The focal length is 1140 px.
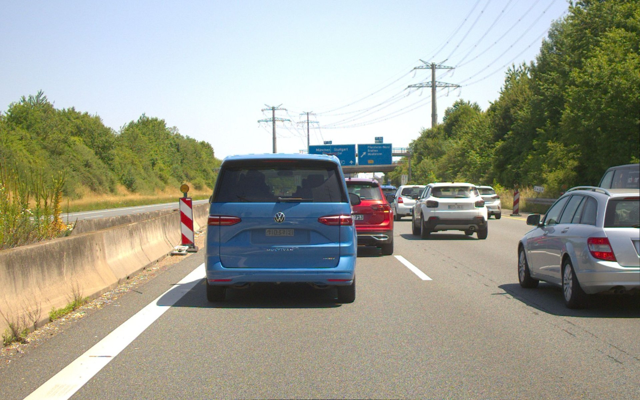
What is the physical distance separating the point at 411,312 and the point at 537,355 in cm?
342

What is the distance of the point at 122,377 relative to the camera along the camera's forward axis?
8969mm

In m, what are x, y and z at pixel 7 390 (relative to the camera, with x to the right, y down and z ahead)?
(-2.25, 1.40, 8.27)

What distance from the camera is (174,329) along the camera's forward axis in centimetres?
1165

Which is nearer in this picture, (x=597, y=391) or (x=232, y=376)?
(x=597, y=391)

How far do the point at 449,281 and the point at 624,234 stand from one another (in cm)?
530

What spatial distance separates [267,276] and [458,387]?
17.6 feet

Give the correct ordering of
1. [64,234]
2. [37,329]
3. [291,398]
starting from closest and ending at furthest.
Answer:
[291,398], [37,329], [64,234]

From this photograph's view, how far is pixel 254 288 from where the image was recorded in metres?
14.3

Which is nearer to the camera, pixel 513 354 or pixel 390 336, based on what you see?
pixel 513 354

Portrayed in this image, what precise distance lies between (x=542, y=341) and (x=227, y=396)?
4.02 m

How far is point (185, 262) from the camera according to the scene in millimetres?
21385

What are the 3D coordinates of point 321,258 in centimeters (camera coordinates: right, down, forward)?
(4, 74, 1363)

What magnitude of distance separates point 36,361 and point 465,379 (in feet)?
11.7

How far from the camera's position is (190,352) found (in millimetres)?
10204

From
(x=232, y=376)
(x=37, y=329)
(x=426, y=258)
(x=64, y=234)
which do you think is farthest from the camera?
(x=426, y=258)

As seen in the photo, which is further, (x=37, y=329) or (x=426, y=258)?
(x=426, y=258)

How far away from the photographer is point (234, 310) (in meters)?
13.6

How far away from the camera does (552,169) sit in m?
75.6

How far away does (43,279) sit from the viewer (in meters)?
12.3

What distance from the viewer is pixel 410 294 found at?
15.6 metres

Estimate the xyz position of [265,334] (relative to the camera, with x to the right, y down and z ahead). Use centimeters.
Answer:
(-52, 137, 1141)

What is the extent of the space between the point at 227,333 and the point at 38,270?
7.20ft
